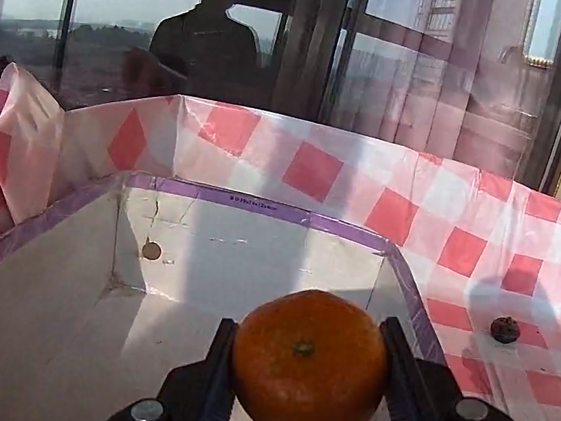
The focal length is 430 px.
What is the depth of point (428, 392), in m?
0.083
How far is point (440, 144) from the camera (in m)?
0.783
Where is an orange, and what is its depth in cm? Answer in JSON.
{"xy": [311, 368], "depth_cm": 9.2}
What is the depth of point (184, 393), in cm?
8.2
